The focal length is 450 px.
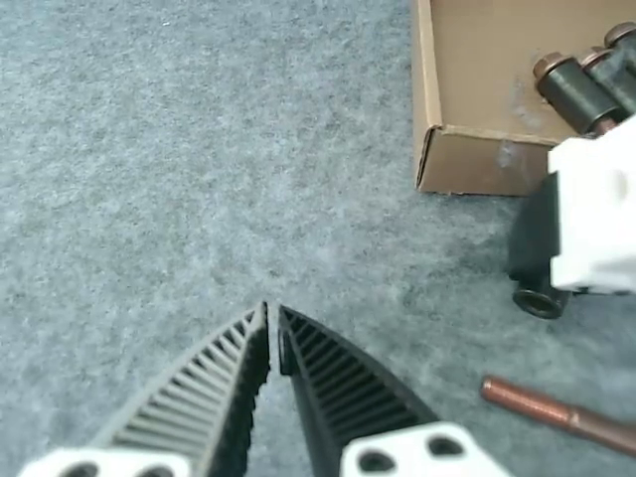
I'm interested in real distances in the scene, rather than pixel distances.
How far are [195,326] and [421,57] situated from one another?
0.458ft

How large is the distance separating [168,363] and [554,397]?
14.0cm

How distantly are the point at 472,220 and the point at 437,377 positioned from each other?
0.067 meters

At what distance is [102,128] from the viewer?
230mm

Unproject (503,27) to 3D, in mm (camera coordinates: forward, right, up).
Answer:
(235, 98, 111)

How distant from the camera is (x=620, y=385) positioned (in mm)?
155

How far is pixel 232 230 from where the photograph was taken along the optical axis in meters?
0.196

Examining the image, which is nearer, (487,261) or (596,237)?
(596,237)

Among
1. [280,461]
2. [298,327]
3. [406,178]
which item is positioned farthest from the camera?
[406,178]

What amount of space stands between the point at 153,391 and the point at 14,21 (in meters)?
0.298

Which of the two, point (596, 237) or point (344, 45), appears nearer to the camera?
point (596, 237)

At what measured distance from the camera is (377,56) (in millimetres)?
236

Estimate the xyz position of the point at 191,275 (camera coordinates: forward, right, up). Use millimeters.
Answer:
(188, -52, -15)

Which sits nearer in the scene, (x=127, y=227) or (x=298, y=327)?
(x=298, y=327)

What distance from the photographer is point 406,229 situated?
0.619 feet

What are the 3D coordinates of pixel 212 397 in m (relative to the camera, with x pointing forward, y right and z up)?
(0.088, -0.020, -0.030)

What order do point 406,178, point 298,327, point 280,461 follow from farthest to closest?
point 406,178
point 280,461
point 298,327

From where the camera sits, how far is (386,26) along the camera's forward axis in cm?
24.6

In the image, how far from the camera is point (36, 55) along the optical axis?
262 mm

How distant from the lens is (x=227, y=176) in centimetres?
20.9

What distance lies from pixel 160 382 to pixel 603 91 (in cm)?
21.0

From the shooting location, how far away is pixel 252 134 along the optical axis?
0.719ft

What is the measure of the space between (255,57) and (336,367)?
196 millimetres
